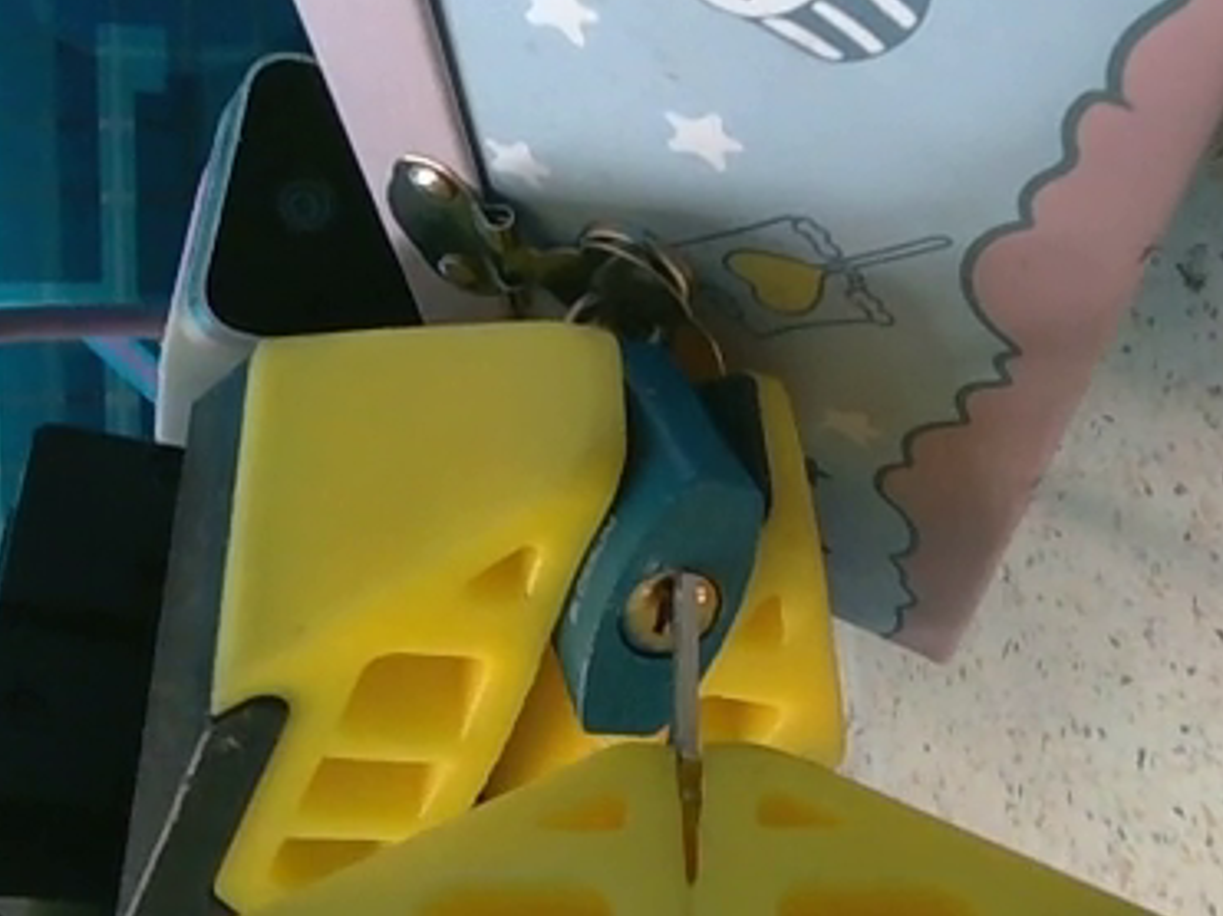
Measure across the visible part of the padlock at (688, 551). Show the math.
Physical size ≈ 1.3 cm
Edges: (598, 531), (752, 566)
Size in the image = √((752 - 598)² + (566 - 531)²) = 158 px
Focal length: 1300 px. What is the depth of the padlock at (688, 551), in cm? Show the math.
Depth = focal length · physical size / size in the image = 1300 · 1.3 / 158 = 10.7 cm
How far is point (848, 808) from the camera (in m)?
0.079
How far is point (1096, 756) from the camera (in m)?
0.261
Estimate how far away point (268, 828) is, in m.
0.109
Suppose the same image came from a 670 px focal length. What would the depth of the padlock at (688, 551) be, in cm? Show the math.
Depth = focal length · physical size / size in the image = 670 · 1.3 / 158 = 5.5 cm
